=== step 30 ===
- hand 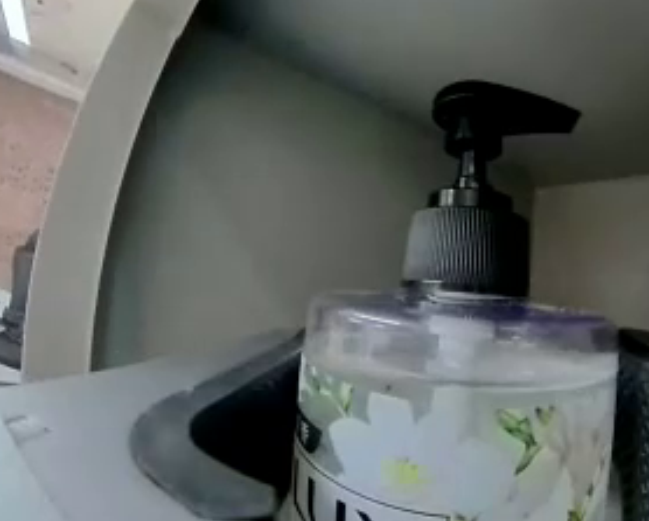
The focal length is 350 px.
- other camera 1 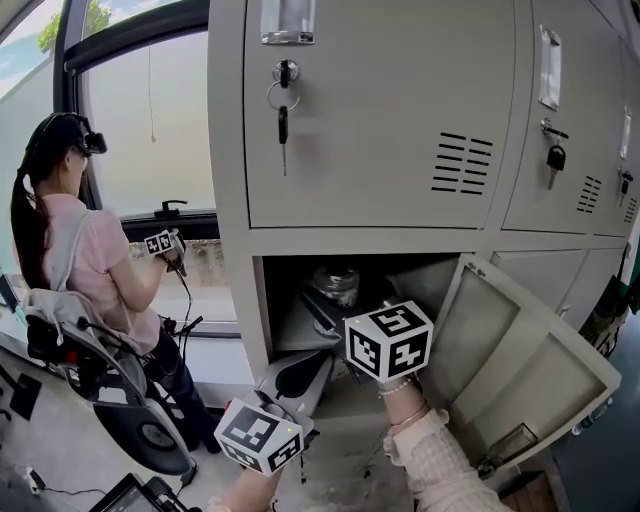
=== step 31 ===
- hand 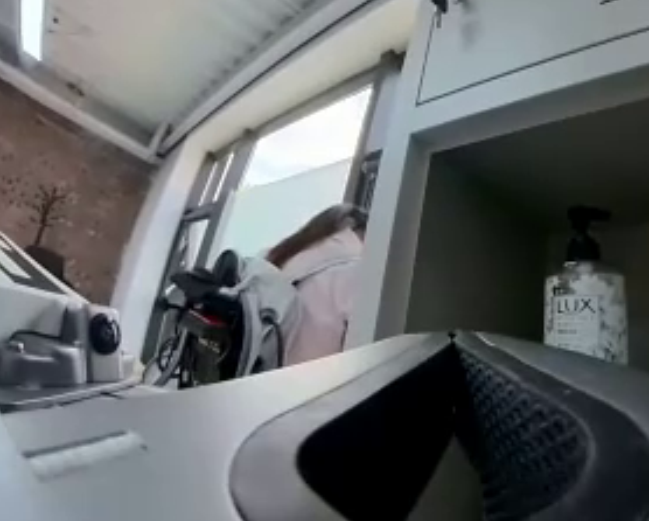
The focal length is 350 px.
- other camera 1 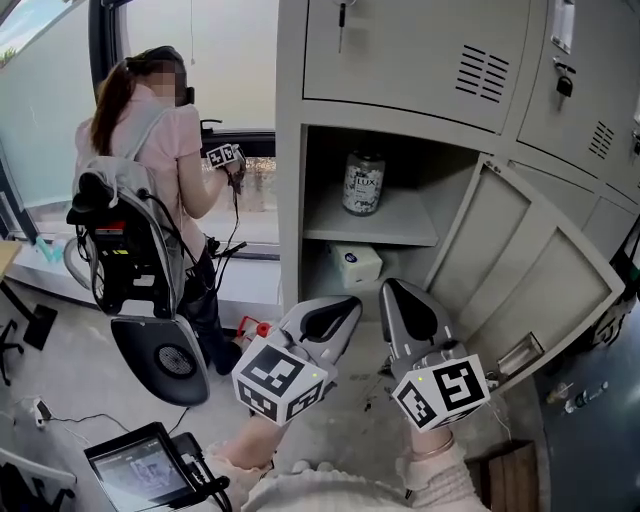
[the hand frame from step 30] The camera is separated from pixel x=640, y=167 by 209 mm.
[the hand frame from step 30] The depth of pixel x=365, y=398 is 84 mm.
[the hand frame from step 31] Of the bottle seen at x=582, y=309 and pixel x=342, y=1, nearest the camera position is the bottle seen at x=582, y=309.
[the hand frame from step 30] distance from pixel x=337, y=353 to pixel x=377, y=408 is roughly 16 mm
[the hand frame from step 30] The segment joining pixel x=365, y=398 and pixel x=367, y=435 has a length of 9 mm.
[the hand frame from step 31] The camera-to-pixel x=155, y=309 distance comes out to 3398 mm.
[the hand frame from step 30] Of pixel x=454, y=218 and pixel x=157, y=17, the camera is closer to pixel x=454, y=218.
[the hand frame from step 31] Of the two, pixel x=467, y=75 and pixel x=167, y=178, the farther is pixel x=167, y=178.
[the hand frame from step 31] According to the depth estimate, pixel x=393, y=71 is 1532 mm from the camera.
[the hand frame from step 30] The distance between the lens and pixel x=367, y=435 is 84 mm.
